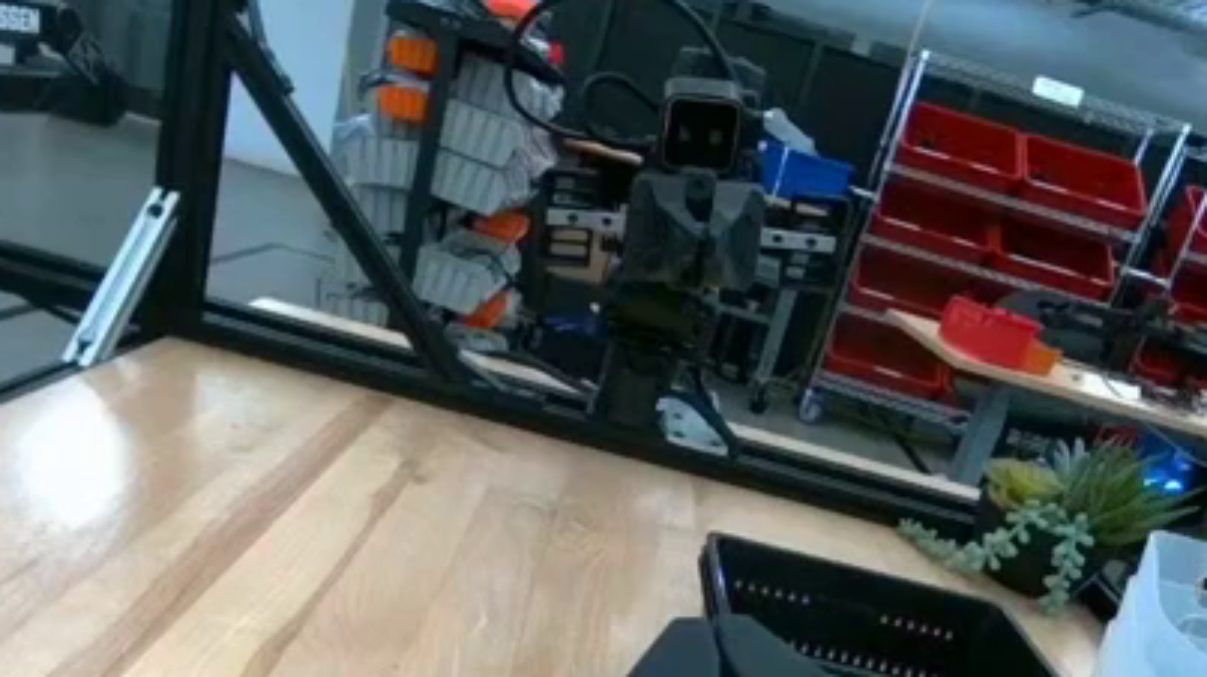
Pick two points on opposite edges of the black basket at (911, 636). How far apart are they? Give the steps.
Actual size ≈ 15.6 cm
Edges: (705, 586), (1054, 673)
Size in pixels = √((1054 − 705)² + (673 − 586)²) = 360 px
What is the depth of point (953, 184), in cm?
397.6
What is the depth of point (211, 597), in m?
0.42
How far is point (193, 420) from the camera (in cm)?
60.2
